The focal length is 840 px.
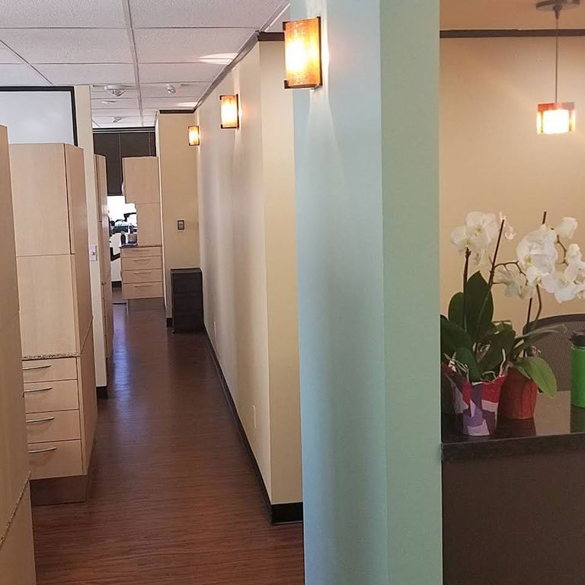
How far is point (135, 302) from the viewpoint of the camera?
11648 millimetres

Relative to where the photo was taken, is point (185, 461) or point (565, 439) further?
point (185, 461)

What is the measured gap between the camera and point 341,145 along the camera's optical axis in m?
2.19

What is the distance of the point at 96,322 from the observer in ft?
22.0

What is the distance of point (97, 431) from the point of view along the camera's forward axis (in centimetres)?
591

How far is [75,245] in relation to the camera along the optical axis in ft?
15.0

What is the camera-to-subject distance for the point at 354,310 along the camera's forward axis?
2127mm

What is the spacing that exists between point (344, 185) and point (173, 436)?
390 centimetres

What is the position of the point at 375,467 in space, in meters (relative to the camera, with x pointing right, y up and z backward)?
(0.19, -0.41, -1.99)

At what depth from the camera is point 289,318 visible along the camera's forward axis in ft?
13.9

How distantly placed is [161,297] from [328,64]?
32.3 ft

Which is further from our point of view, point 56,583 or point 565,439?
point 56,583

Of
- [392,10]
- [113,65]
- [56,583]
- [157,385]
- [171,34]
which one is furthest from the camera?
[157,385]

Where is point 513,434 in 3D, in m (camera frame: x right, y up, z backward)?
(0.51, -0.33, -1.94)

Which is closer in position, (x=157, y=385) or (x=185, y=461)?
(x=185, y=461)

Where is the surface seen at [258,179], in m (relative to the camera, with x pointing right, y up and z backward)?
(-0.17, 0.57, -4.29)

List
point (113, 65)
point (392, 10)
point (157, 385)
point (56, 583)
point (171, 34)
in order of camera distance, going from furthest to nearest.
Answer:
point (157, 385), point (113, 65), point (171, 34), point (56, 583), point (392, 10)

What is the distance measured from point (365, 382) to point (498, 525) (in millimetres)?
457

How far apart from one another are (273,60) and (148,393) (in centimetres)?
356

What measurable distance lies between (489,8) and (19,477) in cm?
279

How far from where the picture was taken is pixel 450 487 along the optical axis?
6.41 ft

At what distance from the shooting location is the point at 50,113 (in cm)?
656

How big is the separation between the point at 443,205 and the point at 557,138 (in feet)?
2.47
